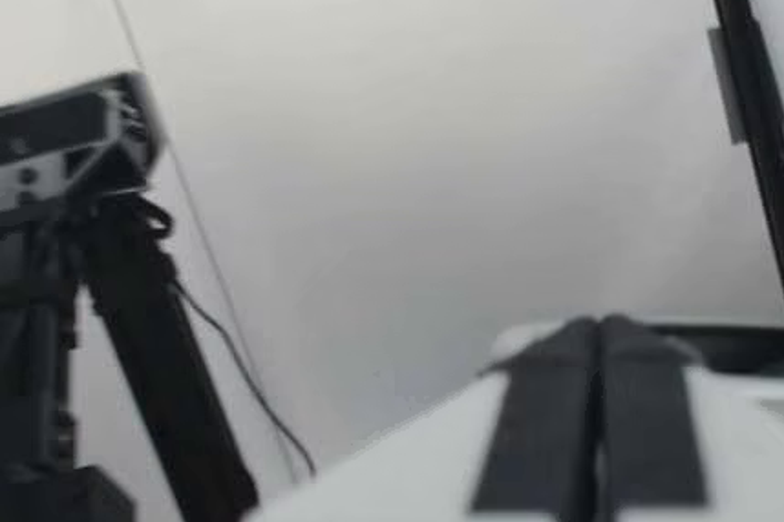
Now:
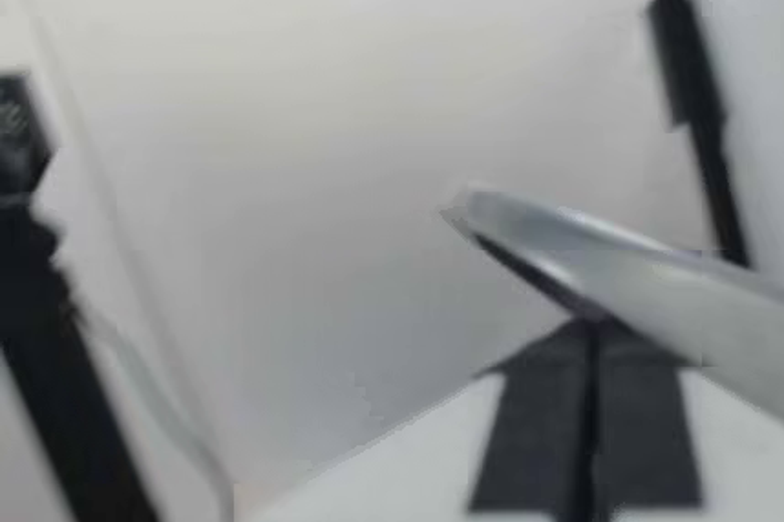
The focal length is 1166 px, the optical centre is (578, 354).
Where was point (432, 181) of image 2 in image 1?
[502, 190]
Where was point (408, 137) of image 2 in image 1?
[481, 147]
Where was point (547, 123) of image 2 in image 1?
[614, 137]
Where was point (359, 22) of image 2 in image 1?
[438, 37]
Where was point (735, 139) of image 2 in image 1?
out of view
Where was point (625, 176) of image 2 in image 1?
[688, 189]
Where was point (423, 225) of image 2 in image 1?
[491, 232]
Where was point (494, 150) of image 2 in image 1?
[562, 162]
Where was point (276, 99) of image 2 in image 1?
[357, 108]
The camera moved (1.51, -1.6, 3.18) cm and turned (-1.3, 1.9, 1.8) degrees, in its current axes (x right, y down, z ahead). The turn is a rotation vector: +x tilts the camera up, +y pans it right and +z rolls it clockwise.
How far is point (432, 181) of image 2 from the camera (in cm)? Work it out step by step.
Match in image 1: (502, 190)
Lens distortion: small
With the camera's turn undone = (502, 190) rotated by (1.3, -1.9, -1.8) degrees = (457, 166)
Shift in x = 457 − 432 = 25 px
Pixels from centre = 457 − 578 = -121 px
Depth = (focal length × move right − pixels from centre × move ahead) ÷ shift = (1166 × 1.51 − (-121) × 3.18) ÷ 25 = (1760.66 − (-384.78)) ÷ 25 = 2145.44 ÷ 25 = 85.8 cm
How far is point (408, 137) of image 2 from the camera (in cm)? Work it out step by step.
Match in image 1: (481, 147)
Lens distortion: small
With the camera's turn undone = (481, 147) rotated by (1.3, -1.9, -1.8) degrees = (435, 123)
Shift in x = 435 − 408 = 27 px
Pixels from centre = 435 − 578 = -143 px
Depth = (focal length × move right − pixels from centre × move ahead) ÷ shift = (1166 × 1.51 − (-143) × 3.18) ÷ 27 = (1760.66 − (-454.74)) ÷ 27 = 2215.4 ÷ 27 = 82.1 cm
